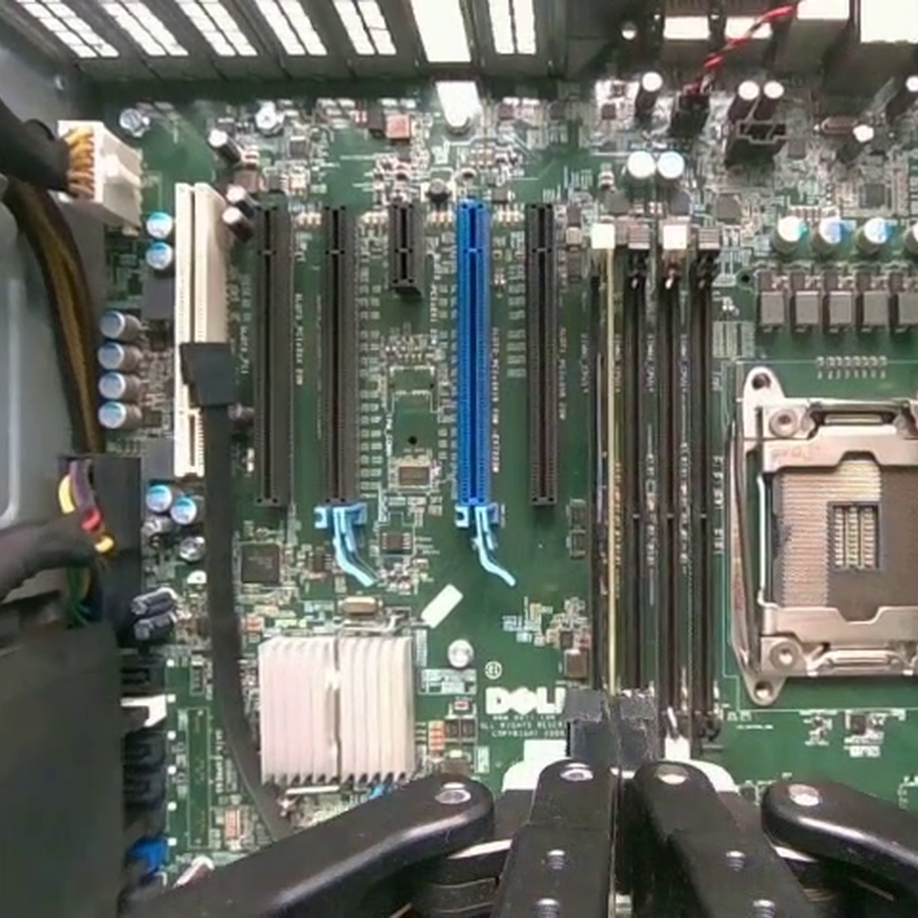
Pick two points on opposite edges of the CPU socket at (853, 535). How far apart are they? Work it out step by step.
Physical size ≈ 8.4 cm
Edges: (851, 400), (857, 675)
Size in the image = √((857 - 851)² + (675 - 400)²) = 275 px
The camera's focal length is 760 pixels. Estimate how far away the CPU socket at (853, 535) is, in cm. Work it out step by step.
Distance from the camera = focal length · physical size / size in the image = 760 · 8.4 / 275 = 23.2 cm
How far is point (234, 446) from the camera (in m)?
0.232
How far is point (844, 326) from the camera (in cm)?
22.8
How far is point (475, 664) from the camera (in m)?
0.232
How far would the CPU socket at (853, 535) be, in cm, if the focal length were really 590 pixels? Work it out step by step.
Distance from the camera = focal length · physical size / size in the image = 590 · 8.4 / 275 = 18.0 cm
